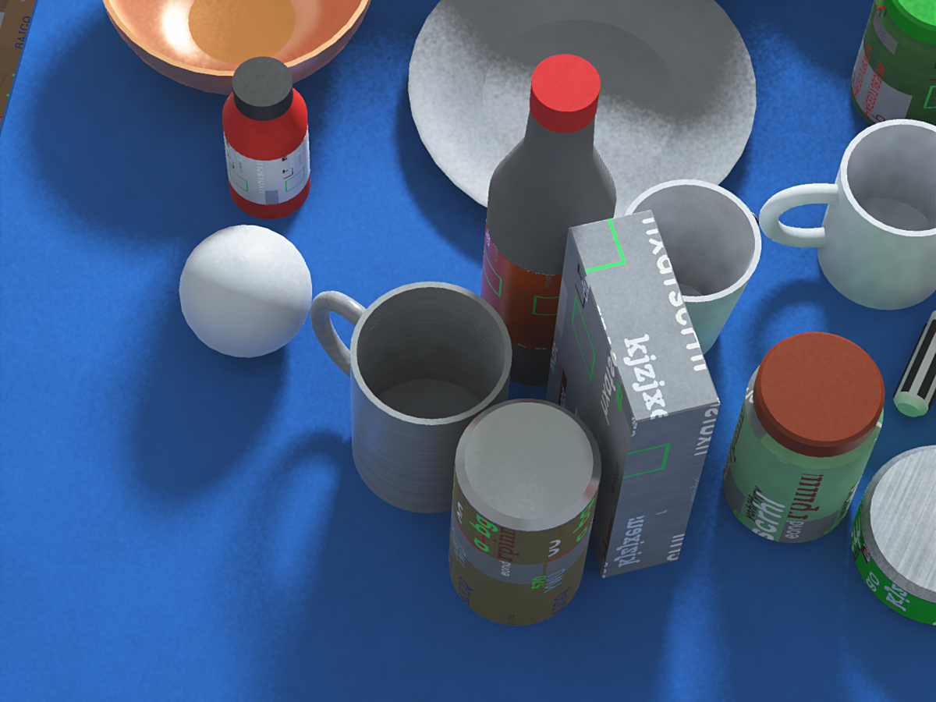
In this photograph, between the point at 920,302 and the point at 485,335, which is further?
the point at 920,302

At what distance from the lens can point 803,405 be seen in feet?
3.740

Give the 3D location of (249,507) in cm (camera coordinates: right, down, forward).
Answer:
(-10.9, 7.8, 122.9)

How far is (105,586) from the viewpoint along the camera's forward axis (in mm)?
1207

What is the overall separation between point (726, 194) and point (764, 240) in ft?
0.306

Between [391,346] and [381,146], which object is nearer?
[391,346]

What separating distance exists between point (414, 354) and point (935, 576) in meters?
0.277

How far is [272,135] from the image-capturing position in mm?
1243

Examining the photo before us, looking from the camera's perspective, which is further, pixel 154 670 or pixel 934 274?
pixel 934 274

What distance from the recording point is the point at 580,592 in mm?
1214

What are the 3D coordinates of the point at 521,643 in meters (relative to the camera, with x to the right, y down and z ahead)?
(0.026, 0.142, 1.200)

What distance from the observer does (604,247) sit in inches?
43.47

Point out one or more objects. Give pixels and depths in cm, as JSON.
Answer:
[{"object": "jar", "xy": [803, 437], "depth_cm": 113.2}, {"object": "bottle", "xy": [544, 209], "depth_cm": 112.9}]

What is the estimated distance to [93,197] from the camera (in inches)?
51.57

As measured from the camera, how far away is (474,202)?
1.316 meters

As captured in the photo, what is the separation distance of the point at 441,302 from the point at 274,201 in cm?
14.6

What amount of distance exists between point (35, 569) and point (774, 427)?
36.7 centimetres

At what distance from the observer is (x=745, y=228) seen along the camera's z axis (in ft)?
4.017
